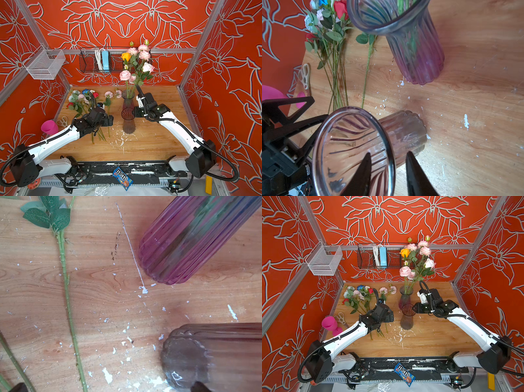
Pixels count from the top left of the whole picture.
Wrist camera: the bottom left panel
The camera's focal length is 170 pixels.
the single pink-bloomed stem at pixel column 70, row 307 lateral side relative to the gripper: left
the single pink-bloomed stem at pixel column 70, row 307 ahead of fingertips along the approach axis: 0.16 m
